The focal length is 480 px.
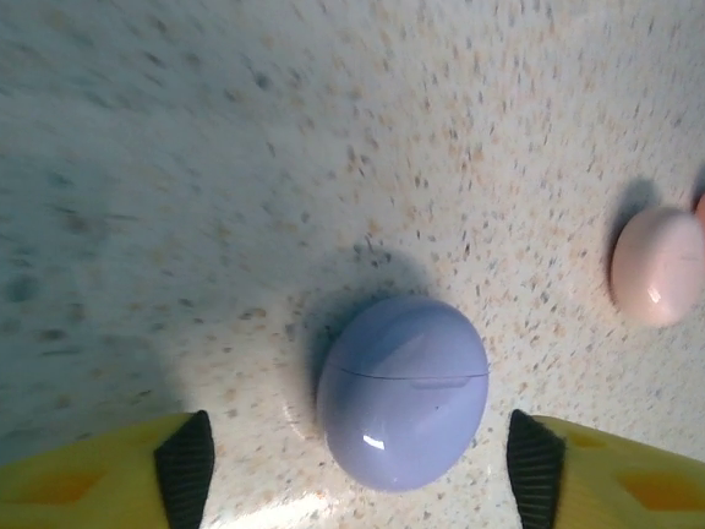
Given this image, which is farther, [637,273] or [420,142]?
[637,273]

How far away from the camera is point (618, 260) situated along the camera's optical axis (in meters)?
0.186

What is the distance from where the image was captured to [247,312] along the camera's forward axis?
108 mm

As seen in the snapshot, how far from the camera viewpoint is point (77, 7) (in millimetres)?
85

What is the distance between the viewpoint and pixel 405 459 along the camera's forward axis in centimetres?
11.1

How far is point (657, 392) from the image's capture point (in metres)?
0.230

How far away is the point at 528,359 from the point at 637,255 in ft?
0.200

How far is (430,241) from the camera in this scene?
137 mm

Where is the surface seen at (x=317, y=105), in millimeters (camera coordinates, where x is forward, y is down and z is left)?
(113, -38, 8)

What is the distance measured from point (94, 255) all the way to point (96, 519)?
50 millimetres

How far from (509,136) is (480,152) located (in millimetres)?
15

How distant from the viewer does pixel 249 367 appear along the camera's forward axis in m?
0.109

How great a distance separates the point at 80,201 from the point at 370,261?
0.223 feet

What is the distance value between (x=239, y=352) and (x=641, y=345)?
192 millimetres

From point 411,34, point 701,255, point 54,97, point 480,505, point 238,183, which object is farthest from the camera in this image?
point 701,255

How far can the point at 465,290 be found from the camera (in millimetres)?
147

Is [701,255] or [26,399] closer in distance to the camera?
[26,399]

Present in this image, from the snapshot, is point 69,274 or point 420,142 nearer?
point 69,274

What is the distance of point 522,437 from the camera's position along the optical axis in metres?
0.085

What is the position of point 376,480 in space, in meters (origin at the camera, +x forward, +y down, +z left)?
(0.111, 0.050, -0.006)

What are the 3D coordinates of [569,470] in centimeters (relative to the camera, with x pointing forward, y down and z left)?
(6.8, 3.0, -3.1)

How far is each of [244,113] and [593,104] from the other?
0.138 metres

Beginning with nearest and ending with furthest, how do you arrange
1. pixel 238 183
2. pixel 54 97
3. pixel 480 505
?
pixel 54 97
pixel 238 183
pixel 480 505
